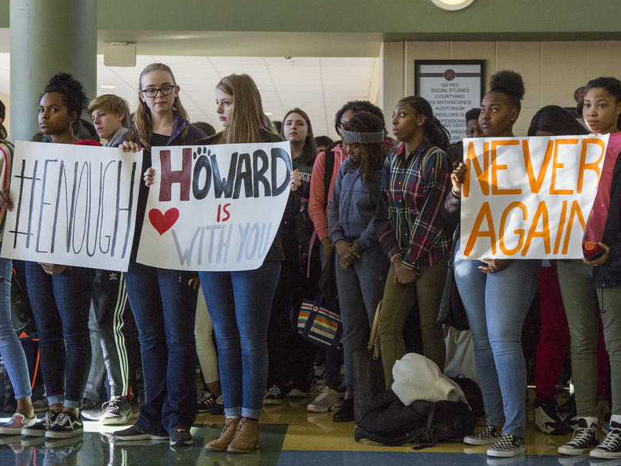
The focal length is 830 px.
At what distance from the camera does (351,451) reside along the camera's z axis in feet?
11.2

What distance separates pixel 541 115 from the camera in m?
3.78

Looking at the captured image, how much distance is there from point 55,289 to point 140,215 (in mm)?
495

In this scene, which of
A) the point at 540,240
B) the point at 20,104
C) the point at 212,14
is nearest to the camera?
the point at 540,240

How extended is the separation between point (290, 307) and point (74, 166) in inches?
65.5

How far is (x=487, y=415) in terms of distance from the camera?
141 inches

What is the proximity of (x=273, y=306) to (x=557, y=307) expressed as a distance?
5.09 feet

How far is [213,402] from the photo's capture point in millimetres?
4314

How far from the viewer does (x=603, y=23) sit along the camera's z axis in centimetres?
666

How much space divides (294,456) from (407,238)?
108 cm

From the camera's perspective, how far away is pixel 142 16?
678 cm

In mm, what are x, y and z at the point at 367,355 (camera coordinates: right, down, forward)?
(263, 571, 3902)

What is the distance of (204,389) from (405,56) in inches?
141

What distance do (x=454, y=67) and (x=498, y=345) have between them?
4.01 metres

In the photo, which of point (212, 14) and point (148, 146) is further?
point (212, 14)

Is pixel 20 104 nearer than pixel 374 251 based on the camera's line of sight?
No

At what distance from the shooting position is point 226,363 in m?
3.43

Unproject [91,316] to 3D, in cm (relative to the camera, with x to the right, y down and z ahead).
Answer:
(-113, 43, 428)

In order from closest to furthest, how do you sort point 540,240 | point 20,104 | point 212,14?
point 540,240 → point 20,104 → point 212,14

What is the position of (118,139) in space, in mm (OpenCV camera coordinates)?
(-853, -416, 3695)

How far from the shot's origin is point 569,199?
134 inches

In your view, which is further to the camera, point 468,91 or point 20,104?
point 468,91

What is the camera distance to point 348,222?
13.0 ft
